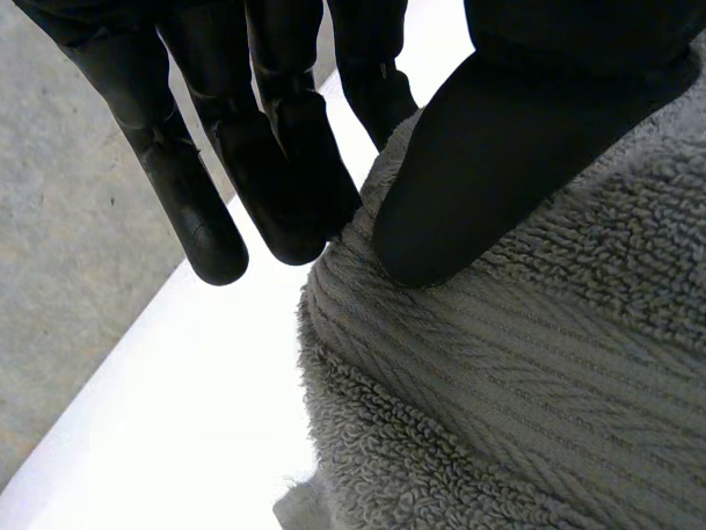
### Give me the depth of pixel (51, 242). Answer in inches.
18.8 inches

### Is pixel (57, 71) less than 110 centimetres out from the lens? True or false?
True

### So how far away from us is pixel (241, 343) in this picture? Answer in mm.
296 millimetres

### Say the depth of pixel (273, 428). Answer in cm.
21.9 centimetres

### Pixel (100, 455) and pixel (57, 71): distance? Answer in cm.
37.4 centimetres

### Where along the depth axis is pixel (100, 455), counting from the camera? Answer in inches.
13.9 inches

